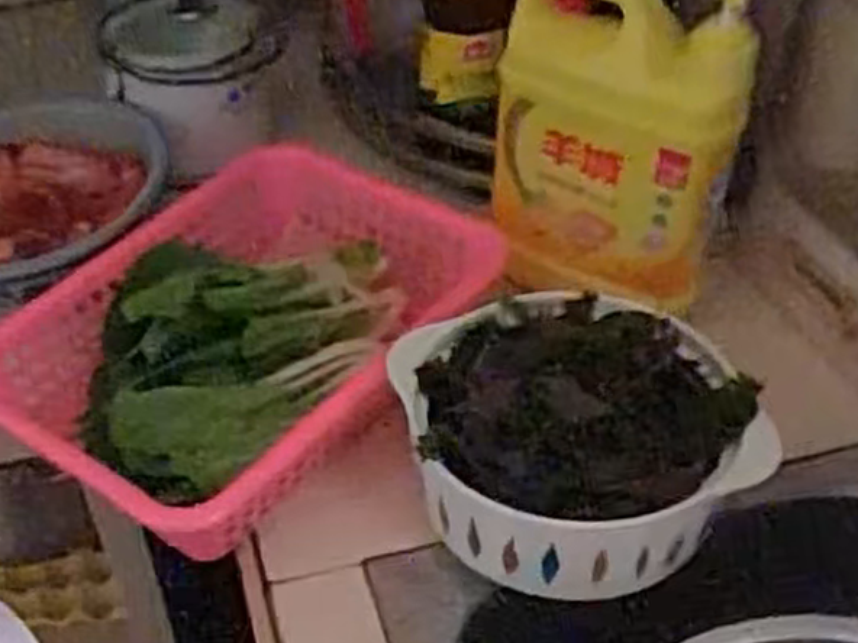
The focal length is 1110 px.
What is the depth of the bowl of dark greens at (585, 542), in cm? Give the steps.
Edges: (412, 445), (783, 445)
Actual size ~ 20.4 cm
Apparent size = 783 - 412 = 371 px
Depth = focal length * actual size / apparent size = 1110 * 20.4 / 371 = 61.0 cm
